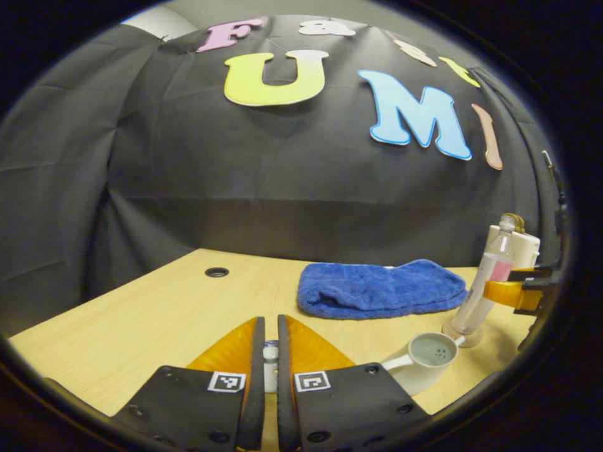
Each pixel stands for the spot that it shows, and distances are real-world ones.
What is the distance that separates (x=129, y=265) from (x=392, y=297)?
0.837 meters

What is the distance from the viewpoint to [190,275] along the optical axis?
41.9cm

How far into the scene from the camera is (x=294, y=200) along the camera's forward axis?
0.551 metres

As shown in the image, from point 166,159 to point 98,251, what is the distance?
1.467 ft

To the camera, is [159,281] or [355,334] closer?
[355,334]

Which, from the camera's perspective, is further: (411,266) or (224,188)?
(224,188)

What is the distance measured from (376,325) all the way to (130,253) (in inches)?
31.20

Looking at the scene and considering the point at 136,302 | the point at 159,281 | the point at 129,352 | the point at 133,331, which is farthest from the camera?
the point at 159,281

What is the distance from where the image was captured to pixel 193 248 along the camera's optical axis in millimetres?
620

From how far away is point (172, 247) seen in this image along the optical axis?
1.933 ft

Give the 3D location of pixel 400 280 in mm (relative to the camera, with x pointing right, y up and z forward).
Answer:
(219, -131, 386)

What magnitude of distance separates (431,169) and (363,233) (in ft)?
1.004

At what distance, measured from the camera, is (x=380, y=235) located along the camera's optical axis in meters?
0.542

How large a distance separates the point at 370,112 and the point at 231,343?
63.5 cm

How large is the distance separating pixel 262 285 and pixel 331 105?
575mm

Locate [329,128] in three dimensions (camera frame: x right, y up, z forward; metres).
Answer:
(0.087, 0.306, 0.496)

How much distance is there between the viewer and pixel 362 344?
0.236 metres

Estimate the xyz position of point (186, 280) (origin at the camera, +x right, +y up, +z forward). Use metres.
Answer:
(-0.259, -0.144, 0.388)

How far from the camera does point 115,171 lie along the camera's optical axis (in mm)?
473

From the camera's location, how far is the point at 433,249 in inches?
20.64

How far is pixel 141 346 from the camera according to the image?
0.534 feet

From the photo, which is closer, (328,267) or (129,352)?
(129,352)

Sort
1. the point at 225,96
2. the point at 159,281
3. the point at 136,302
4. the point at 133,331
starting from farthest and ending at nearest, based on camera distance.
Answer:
the point at 225,96, the point at 159,281, the point at 136,302, the point at 133,331
